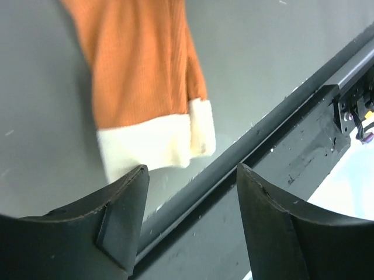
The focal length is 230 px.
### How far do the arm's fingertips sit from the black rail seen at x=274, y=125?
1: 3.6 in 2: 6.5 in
2

